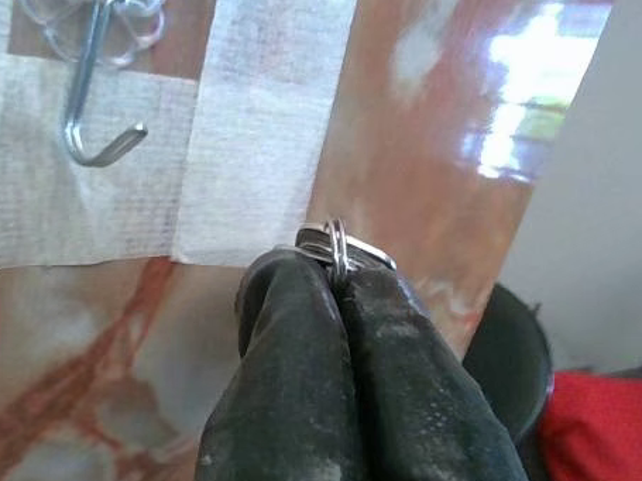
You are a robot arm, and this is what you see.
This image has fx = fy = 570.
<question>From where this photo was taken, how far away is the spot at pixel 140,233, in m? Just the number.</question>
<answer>0.105</answer>
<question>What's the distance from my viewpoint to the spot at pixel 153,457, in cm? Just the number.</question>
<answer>13.0</answer>
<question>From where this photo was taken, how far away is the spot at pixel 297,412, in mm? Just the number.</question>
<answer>57</answer>
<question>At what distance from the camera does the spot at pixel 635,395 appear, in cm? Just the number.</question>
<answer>85.2</answer>
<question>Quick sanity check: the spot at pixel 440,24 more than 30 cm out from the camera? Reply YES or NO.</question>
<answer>NO.</answer>
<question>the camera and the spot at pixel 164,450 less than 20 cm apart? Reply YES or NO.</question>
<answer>YES.</answer>
